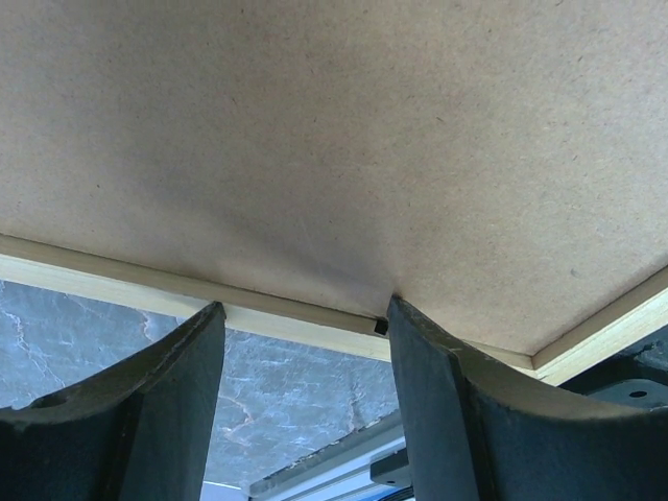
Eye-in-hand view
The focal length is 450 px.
Say whether pixel (493, 367) sits closer to the lens than pixel (112, 167) does. Yes or no? yes
Say which is nearer to the lens: pixel (115, 239) or pixel (16, 124). pixel (16, 124)
Estimate depth: the board at (333, 136). approximately 10.1 cm
I'm checking: pixel (207, 95) further than 20 cm from the camera? Yes or no? no
